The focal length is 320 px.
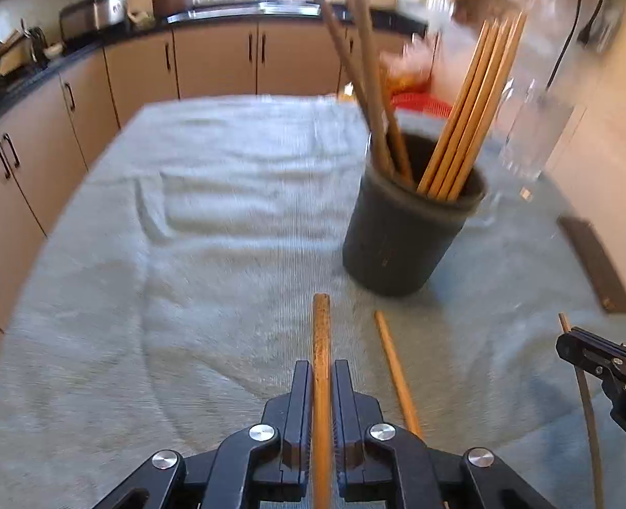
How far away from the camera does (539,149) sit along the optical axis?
0.384 m

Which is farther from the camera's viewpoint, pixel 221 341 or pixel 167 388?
pixel 221 341

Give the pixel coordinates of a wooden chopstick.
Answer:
[321,337]

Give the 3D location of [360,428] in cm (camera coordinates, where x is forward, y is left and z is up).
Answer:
(7.4, -1.3, -4.6)

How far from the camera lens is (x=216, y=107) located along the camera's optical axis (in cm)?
43.7

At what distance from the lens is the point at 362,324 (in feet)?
0.714

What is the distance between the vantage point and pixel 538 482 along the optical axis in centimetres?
13.7

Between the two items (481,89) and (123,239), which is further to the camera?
(123,239)

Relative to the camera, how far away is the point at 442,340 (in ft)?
0.703

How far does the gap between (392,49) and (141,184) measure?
50.40 inches

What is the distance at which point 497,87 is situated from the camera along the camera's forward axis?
0.169 m

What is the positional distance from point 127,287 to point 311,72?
4.346 feet

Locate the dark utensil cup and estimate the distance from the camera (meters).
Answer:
(401,239), 0.190 meters

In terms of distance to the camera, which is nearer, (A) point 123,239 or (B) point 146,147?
(A) point 123,239

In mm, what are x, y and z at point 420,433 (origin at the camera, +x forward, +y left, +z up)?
(164, -67, -109)

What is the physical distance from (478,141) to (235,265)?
0.200 meters

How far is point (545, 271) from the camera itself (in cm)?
27.8

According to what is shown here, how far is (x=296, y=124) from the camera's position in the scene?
407mm

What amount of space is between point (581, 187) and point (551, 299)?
0.401 metres
